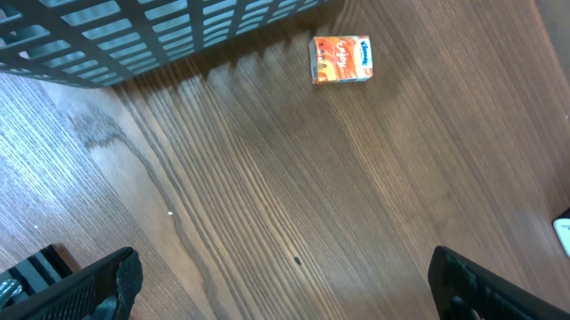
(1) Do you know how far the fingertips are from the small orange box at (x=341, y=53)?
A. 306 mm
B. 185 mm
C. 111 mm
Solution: A. 306 mm
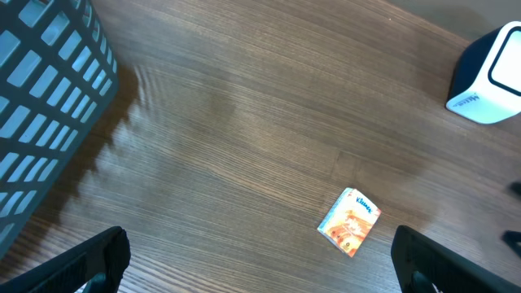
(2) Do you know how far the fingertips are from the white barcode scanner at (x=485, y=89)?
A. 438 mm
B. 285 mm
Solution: A. 438 mm
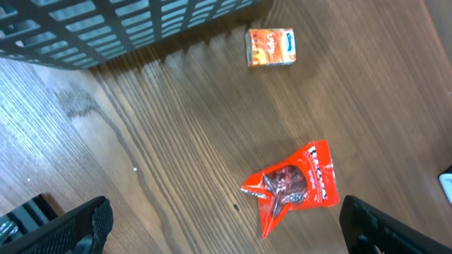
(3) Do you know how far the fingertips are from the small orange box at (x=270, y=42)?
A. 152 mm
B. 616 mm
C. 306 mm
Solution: C. 306 mm
